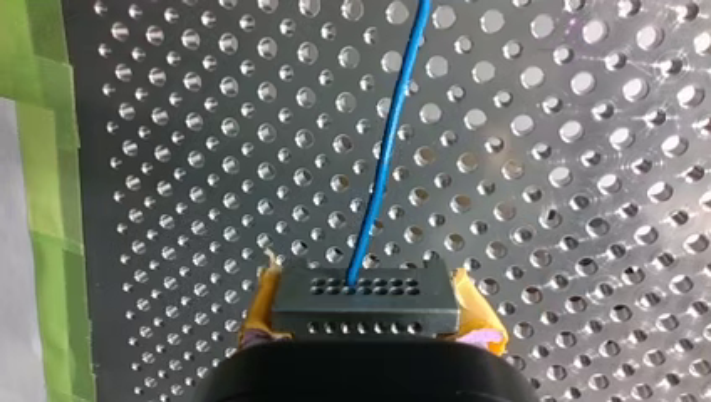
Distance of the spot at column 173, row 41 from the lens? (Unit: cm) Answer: Roughly 24.8 centimeters.
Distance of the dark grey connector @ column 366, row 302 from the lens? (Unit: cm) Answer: Roughly 12.0 centimeters.
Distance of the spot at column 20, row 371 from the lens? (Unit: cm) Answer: Roughly 37.4 centimeters.
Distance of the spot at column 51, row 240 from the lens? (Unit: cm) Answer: Roughly 31.6 centimeters.
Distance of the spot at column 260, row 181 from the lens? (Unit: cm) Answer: Roughly 26.3 centimeters.
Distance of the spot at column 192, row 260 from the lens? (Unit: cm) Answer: Roughly 29.3 centimeters.
